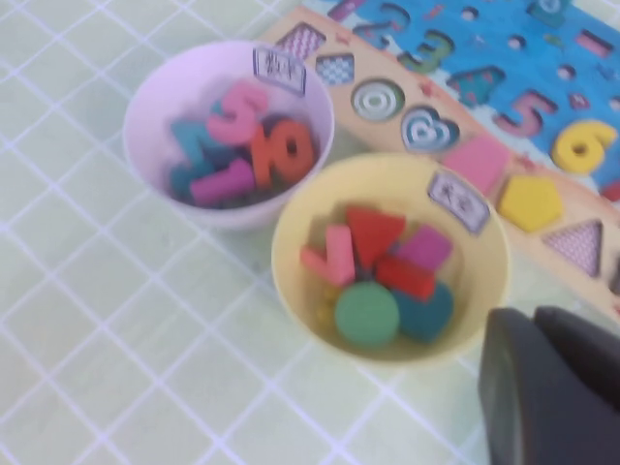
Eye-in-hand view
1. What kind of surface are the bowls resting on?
A pale surface with a grid pattern
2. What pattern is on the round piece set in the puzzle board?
Concentric rings
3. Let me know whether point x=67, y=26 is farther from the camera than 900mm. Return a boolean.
False
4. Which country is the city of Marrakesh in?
Marrakesh is in Morocco.
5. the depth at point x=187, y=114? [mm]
367mm
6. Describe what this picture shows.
A pink bowl of colorful number pieces and a yellow bowl of colorful shape pieces sit beside a partly filled puzzle board, with a dark gripper at the lower right.
